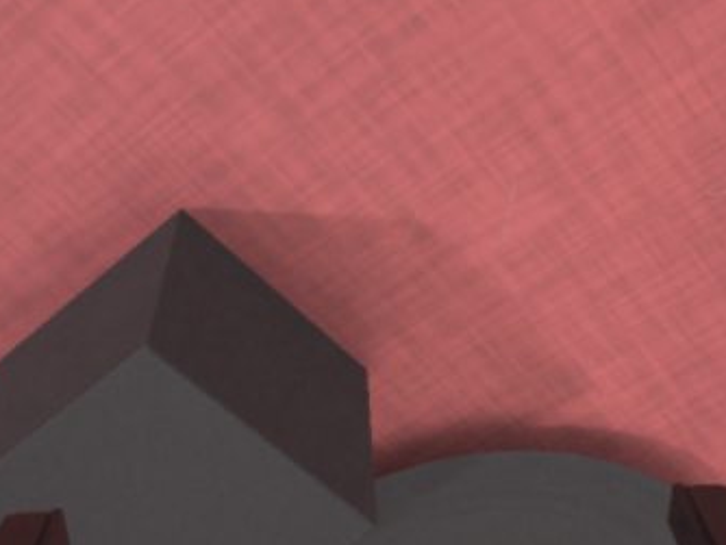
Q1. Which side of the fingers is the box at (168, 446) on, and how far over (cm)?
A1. left by 6.2 cm

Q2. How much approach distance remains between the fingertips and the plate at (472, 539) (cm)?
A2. 22.8 cm

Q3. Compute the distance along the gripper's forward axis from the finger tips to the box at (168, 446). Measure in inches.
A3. 5.4 in

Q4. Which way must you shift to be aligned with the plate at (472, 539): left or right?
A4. right

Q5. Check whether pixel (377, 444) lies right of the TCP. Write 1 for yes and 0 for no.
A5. 1

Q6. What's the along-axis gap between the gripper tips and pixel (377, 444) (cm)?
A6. 22.9 cm

